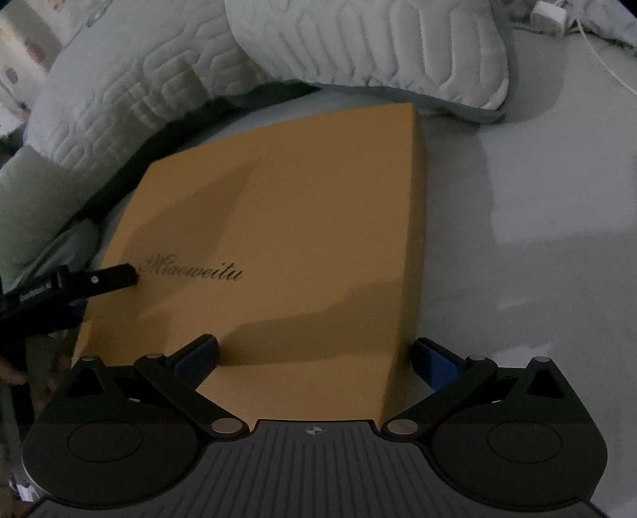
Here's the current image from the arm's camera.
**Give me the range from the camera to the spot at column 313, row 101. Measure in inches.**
10.8

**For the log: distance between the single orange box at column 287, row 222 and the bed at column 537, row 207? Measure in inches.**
5.9

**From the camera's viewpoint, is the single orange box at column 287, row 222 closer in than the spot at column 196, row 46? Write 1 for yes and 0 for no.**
1

